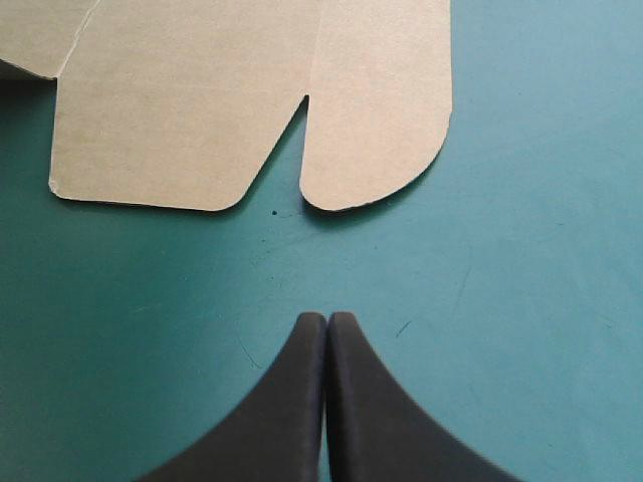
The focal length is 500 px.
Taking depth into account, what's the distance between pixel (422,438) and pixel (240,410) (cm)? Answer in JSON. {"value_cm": 2.8}
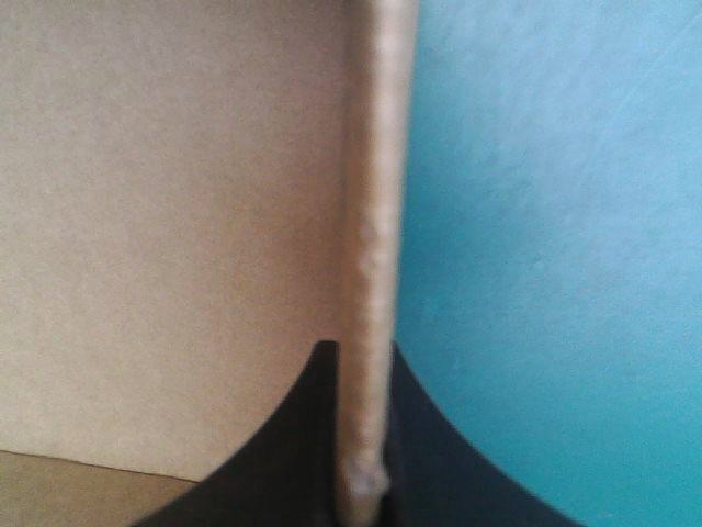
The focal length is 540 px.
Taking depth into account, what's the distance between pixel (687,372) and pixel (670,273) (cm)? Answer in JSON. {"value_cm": 3.3}
